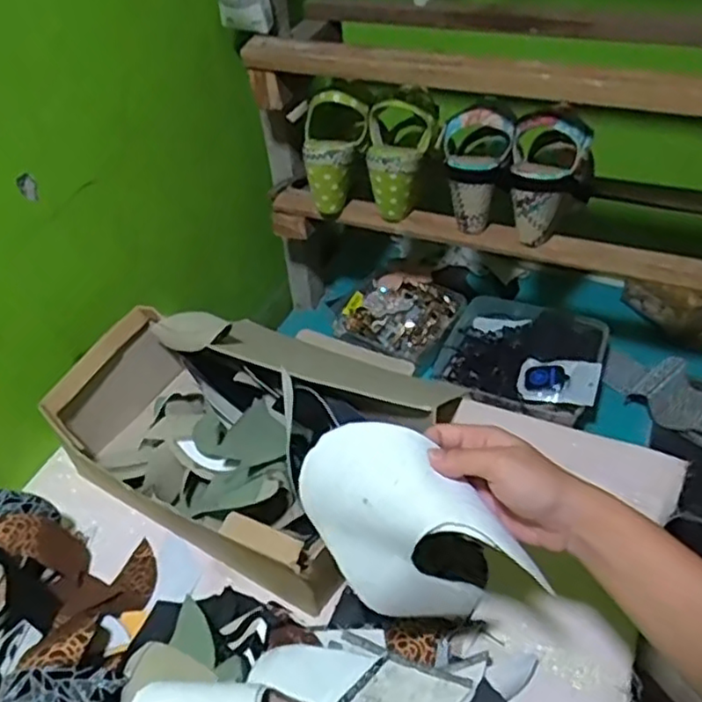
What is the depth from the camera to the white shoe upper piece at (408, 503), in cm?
45.4
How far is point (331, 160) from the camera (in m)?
0.787
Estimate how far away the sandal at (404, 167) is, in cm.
80.3
